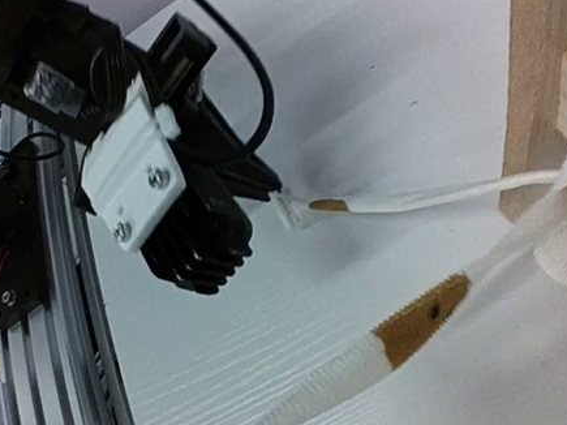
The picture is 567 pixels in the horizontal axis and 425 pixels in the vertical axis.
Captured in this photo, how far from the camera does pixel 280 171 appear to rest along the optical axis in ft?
0.971

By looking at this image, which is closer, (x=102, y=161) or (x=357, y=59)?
(x=102, y=161)

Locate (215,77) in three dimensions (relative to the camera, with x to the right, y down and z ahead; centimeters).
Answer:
(-5.5, -11.3, 36.2)

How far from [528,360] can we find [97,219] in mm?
323

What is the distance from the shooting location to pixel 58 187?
37.2 centimetres

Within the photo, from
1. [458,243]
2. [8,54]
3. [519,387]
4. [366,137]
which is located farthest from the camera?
[366,137]

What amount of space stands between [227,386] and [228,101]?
213mm

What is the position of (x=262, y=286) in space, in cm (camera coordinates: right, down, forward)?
(-1.2, 4.4, 26.5)

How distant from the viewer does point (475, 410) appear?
19.3 centimetres

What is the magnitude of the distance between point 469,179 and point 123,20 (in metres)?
0.414

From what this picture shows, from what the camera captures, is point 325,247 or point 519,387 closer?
point 519,387

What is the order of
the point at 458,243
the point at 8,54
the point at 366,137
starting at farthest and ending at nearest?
the point at 366,137 > the point at 458,243 > the point at 8,54

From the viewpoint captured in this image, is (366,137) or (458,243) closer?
(458,243)

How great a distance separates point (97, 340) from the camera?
0.967ft

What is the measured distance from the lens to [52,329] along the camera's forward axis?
0.986ft

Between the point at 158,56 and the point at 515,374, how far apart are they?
0.734 ft

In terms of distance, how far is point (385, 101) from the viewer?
0.946 ft

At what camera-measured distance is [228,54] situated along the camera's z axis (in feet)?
1.213

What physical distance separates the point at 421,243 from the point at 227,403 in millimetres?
143

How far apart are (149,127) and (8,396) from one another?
0.915 feet

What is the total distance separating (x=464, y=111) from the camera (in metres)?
0.264

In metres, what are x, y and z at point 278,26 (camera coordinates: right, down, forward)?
(-0.002, -0.158, 0.361)

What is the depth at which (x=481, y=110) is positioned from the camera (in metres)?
0.259
